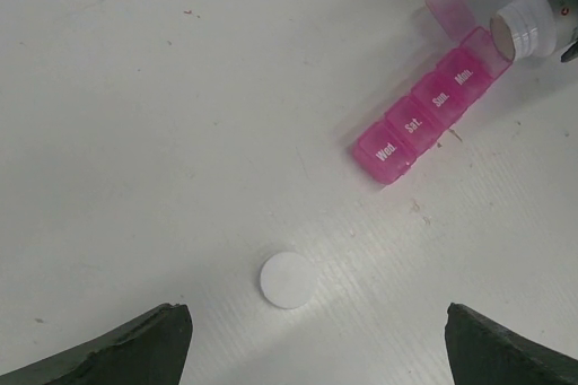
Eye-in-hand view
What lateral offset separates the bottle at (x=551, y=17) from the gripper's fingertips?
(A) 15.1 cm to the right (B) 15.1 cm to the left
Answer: A
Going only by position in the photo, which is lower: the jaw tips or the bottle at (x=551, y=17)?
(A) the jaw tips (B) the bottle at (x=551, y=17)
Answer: A
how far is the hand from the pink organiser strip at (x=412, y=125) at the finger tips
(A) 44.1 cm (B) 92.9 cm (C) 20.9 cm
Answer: C
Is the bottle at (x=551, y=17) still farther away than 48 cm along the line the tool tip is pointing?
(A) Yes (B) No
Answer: B
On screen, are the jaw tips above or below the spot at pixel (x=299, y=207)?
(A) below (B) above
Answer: A
